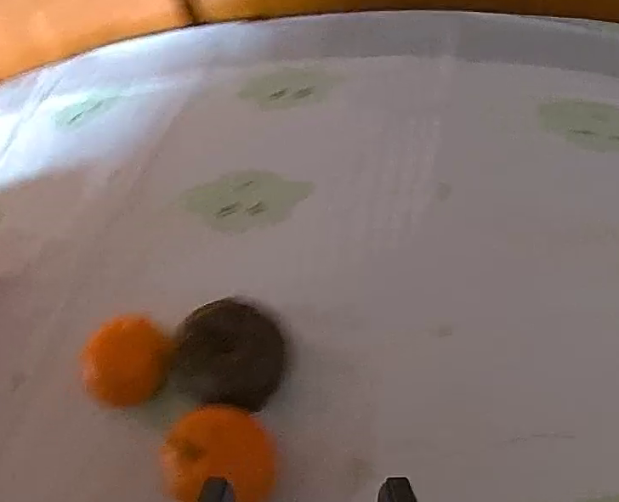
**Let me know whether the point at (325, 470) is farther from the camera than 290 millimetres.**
No

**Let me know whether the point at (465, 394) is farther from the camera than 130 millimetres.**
Yes

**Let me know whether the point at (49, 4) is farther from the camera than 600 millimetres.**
No

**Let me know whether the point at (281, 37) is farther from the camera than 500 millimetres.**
No

